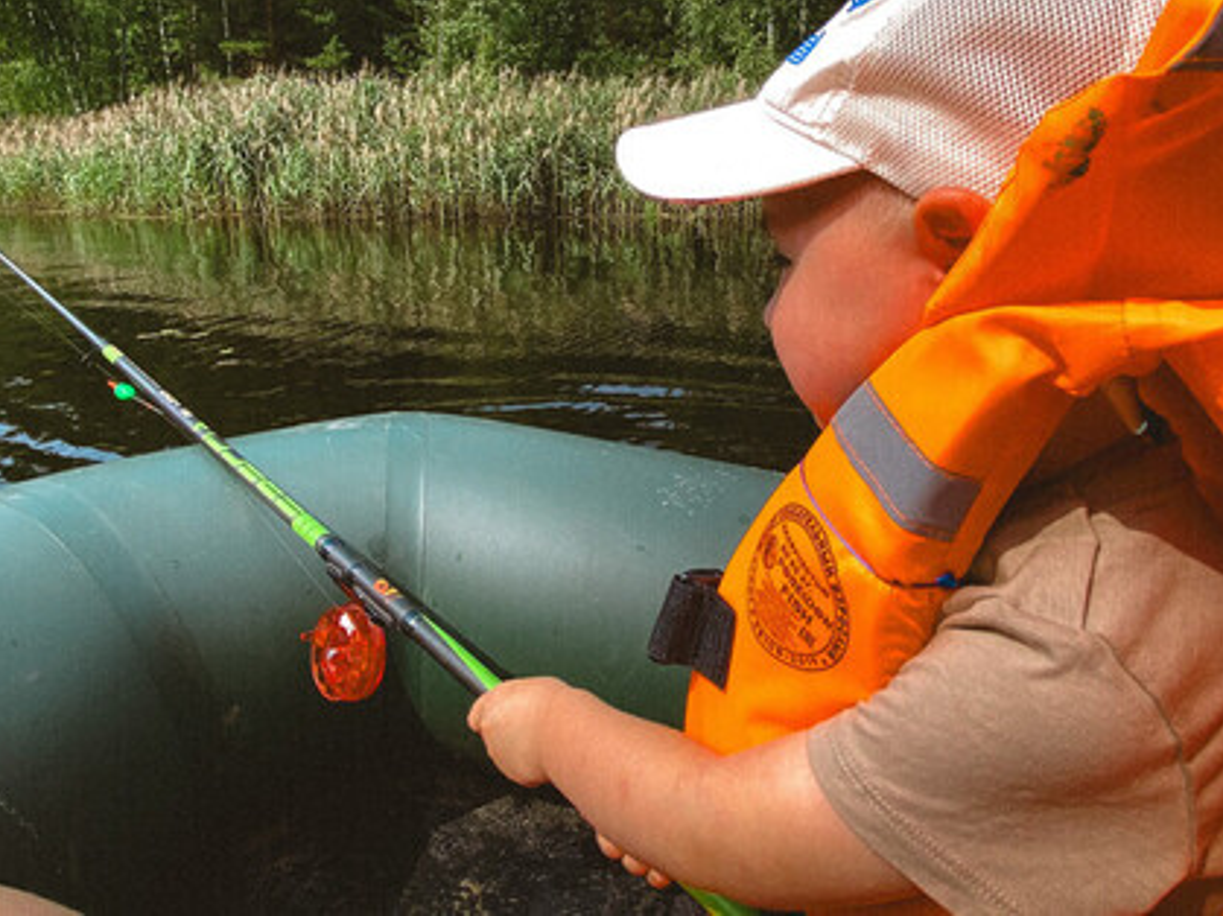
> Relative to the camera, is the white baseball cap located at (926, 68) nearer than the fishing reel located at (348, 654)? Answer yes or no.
yes
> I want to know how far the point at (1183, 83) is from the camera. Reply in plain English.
The camera is 32.9 centimetres from the point at (1183, 83).
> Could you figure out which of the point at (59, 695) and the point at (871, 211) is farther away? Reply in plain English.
The point at (59, 695) is the farther one.
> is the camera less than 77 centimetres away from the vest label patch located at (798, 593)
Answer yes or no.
yes
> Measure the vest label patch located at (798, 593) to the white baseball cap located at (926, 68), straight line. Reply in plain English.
About 21.1 centimetres apart.
